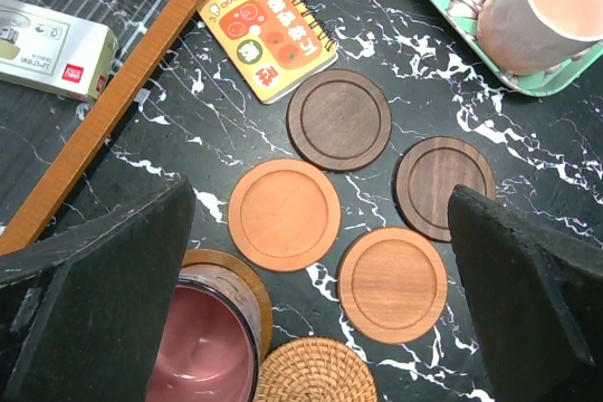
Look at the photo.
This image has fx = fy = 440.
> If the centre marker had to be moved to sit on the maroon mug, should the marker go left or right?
left
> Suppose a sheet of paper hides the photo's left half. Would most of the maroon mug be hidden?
yes
